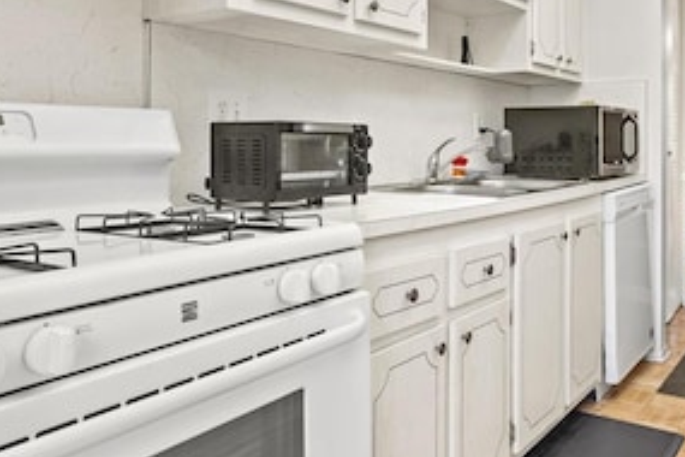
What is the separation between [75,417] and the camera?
870mm

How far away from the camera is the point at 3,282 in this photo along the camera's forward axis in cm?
82

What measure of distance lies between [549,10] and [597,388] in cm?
169

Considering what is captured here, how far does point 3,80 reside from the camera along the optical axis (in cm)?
146

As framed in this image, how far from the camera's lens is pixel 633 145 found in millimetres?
2918

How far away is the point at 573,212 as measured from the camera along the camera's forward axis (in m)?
2.29

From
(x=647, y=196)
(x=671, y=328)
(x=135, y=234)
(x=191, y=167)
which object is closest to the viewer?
(x=135, y=234)

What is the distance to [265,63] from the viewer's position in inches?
76.6

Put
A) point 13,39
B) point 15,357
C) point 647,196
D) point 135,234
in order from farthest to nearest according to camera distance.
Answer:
1. point 647,196
2. point 13,39
3. point 135,234
4. point 15,357

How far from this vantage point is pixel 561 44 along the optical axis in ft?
9.49

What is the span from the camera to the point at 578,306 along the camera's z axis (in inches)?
93.1

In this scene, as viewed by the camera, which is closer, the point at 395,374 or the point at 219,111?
the point at 395,374

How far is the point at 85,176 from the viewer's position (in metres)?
1.50

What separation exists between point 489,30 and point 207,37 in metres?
1.46

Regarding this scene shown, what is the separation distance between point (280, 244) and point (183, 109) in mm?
781

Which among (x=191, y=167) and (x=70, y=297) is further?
(x=191, y=167)

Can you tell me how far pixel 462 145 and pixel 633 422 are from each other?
4.35 feet

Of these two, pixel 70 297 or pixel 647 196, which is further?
pixel 647 196

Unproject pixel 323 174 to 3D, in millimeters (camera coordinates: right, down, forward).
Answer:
(-37, -147, 1663)

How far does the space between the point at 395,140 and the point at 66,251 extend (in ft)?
5.35

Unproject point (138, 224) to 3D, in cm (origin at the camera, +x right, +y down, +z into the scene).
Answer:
(-36, -2, 127)

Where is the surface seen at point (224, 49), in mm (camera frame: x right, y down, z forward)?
(-320, -516, 1839)

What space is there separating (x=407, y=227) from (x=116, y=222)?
61 centimetres
